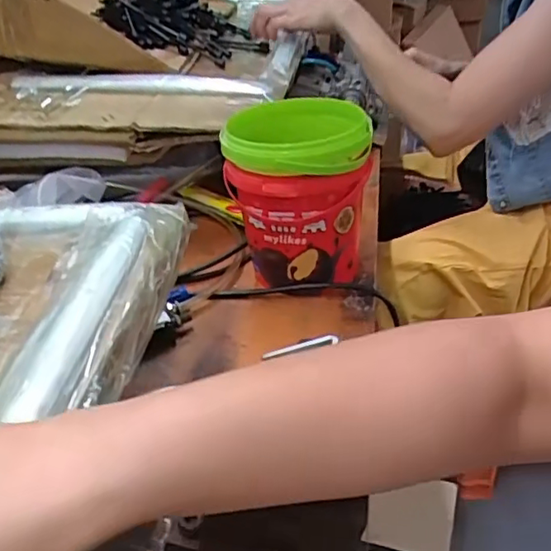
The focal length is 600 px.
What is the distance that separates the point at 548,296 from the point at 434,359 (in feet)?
2.126

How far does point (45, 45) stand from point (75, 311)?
1.950 ft

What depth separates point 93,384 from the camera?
11.30 inches

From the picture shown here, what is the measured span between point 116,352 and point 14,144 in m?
0.522

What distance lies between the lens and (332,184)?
1.659ft

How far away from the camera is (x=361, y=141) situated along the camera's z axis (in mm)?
506

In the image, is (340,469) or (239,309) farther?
(239,309)

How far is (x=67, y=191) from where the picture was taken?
605 millimetres

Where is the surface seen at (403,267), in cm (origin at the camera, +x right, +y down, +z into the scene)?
(16.1, -1.0, 74.5)

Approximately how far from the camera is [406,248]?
76.7 centimetres

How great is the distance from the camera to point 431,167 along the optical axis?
1194 mm

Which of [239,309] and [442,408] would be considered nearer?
[442,408]

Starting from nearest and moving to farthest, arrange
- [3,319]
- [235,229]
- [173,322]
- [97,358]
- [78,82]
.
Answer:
[97,358] < [3,319] < [173,322] < [235,229] < [78,82]

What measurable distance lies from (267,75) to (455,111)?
249mm

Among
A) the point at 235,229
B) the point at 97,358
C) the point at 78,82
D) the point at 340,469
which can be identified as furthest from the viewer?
the point at 78,82

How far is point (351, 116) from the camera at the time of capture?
600 mm

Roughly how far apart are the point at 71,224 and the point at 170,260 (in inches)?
3.38

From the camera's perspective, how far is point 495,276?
2.510ft

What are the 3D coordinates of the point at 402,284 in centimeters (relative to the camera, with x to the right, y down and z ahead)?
(15.8, 1.1, 73.9)

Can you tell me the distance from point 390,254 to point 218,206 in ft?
0.740

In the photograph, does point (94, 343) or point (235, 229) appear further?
point (235, 229)

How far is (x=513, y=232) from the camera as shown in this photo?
0.837 meters

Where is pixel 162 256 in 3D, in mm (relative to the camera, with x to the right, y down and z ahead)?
(-73, -12, 384)
